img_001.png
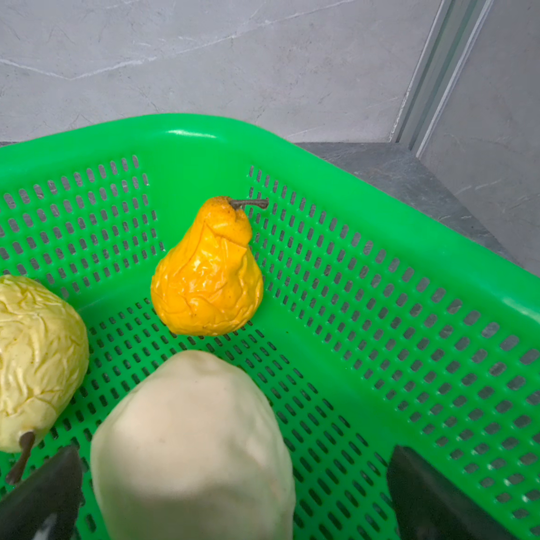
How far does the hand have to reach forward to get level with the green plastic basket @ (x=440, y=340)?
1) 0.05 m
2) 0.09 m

1

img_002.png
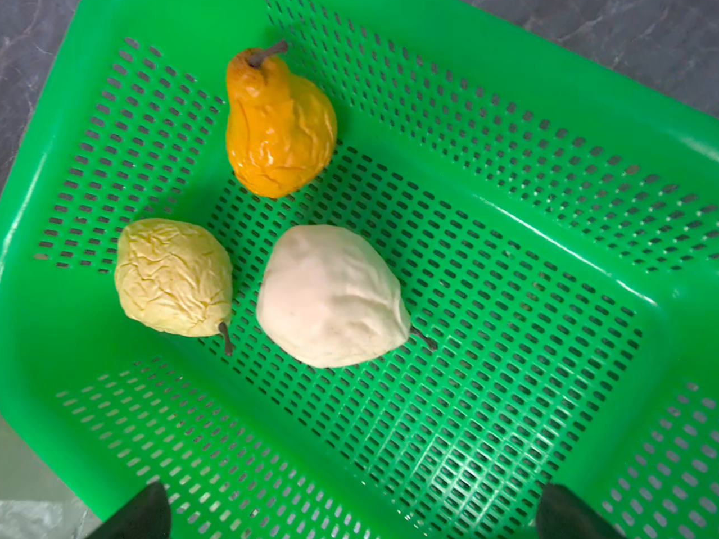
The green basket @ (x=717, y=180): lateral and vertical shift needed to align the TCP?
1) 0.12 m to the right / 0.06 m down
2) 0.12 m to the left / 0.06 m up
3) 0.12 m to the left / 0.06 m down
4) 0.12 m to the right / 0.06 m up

4

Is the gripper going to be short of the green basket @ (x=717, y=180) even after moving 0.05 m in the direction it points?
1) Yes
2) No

1

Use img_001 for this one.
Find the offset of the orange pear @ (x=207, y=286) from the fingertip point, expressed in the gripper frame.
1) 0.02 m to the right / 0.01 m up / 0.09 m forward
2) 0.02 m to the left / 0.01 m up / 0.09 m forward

2

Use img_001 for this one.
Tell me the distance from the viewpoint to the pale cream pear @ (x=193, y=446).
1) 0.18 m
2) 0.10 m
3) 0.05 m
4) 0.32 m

2

